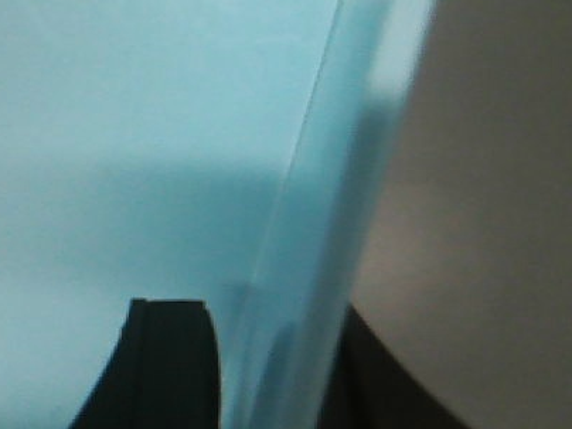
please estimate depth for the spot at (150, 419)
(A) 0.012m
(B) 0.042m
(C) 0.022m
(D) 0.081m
(D)
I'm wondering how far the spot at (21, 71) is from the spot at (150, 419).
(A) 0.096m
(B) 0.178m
(A)
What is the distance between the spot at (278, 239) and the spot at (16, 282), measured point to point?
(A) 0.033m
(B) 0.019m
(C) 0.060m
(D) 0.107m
(C)
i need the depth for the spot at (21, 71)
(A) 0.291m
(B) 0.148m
(B)
